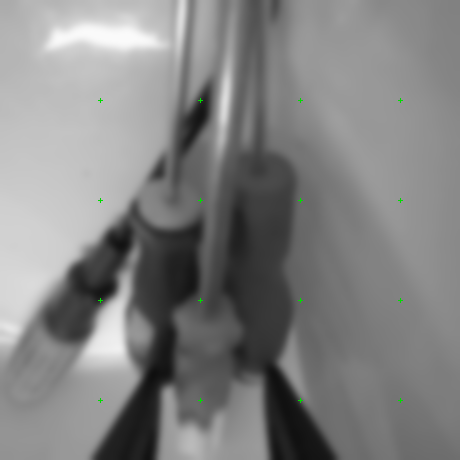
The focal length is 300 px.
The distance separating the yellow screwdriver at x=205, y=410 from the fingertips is 1.0 cm.
